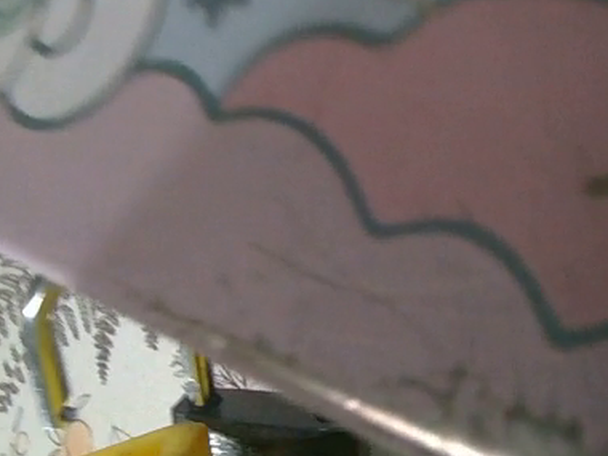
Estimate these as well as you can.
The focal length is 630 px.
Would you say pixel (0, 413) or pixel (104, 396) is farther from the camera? Pixel (0, 413).
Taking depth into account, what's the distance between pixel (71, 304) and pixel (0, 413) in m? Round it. 0.04 m.
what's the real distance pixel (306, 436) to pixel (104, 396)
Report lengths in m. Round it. 0.07 m.
